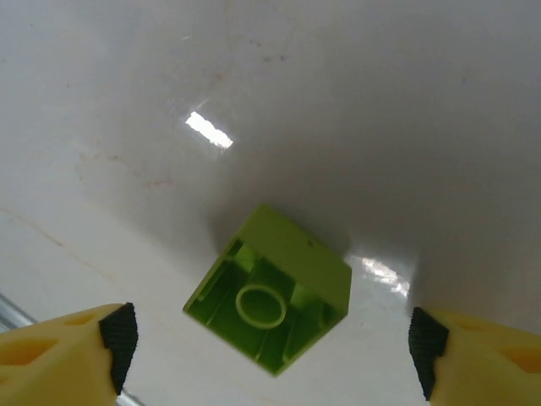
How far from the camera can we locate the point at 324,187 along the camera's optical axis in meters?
0.09

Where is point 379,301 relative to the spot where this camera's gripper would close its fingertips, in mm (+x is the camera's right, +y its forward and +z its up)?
(32, 5, 4)

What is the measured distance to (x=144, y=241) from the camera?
117mm

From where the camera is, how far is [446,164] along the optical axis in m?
0.08

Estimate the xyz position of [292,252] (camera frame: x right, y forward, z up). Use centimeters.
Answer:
(0.6, 8.4, -1.2)

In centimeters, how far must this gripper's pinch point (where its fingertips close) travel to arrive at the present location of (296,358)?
1.2

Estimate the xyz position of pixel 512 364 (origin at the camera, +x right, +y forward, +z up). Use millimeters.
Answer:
(46, 62, -30)

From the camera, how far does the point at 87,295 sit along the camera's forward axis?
0.454 ft

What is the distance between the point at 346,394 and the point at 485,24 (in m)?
0.12

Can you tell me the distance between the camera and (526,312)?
8.7cm

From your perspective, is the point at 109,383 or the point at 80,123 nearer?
the point at 109,383

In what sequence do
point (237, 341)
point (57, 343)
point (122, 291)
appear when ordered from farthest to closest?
point (122, 291)
point (237, 341)
point (57, 343)

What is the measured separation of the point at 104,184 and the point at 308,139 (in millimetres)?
72

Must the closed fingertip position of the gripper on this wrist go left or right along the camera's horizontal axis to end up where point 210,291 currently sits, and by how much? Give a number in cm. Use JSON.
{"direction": "left", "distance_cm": 1.8}

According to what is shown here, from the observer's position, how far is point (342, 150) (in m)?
0.09

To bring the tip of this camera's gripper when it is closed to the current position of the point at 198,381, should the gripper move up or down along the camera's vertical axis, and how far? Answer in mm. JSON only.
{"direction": "down", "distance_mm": 42}

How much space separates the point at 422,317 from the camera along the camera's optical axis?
3.44 inches

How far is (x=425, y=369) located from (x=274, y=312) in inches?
1.67

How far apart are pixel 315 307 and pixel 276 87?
5.8cm

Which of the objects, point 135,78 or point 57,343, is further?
point 135,78

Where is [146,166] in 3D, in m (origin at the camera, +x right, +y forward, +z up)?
(-0.038, 0.104, 0.012)

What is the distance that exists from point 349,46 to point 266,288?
0.06 m

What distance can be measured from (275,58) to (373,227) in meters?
0.05

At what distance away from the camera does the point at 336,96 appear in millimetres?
81

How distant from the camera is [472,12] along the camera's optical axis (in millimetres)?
67

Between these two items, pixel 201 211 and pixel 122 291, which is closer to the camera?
pixel 201 211

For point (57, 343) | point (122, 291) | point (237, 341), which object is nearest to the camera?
point (57, 343)
